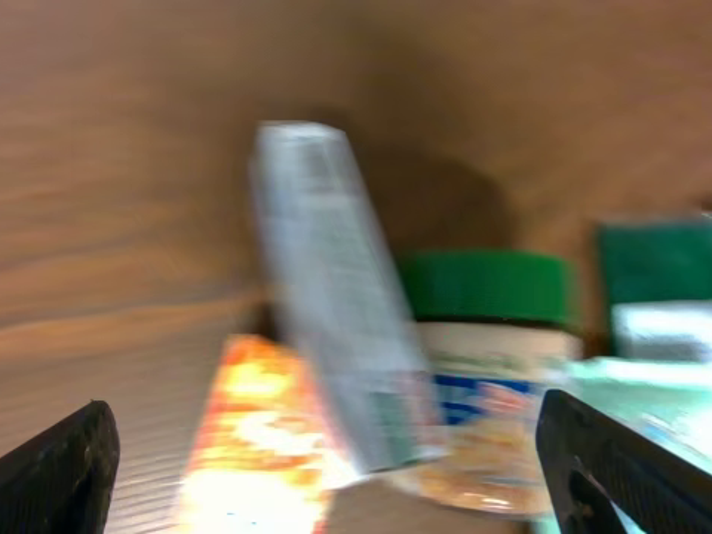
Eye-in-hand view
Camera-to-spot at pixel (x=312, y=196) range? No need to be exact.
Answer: approximately 160 mm
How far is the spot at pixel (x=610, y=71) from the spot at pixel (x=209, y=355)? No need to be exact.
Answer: approximately 241 mm
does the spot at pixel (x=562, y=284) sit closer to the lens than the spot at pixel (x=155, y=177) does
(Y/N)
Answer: Y
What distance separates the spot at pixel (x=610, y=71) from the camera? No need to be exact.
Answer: approximately 253 mm
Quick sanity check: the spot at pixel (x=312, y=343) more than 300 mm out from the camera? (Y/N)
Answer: N
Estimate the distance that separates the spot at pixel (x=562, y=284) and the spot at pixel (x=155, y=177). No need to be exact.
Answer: approximately 174 mm
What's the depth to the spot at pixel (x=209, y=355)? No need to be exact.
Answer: approximately 205 mm
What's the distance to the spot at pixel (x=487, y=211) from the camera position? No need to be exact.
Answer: approximately 233 mm
